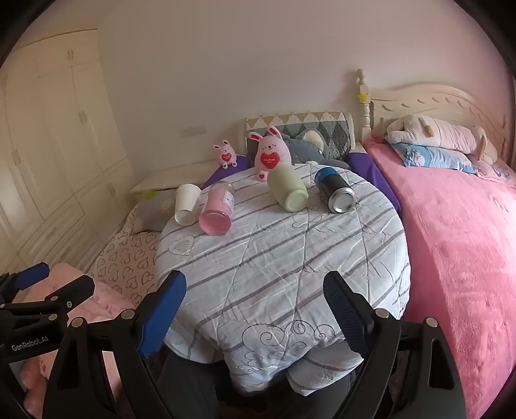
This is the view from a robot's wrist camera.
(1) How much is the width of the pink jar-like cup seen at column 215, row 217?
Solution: about 2.4 in
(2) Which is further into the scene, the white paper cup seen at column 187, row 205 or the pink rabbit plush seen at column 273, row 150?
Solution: the pink rabbit plush
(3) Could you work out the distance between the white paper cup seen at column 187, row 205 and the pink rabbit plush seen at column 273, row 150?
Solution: about 11.6 in
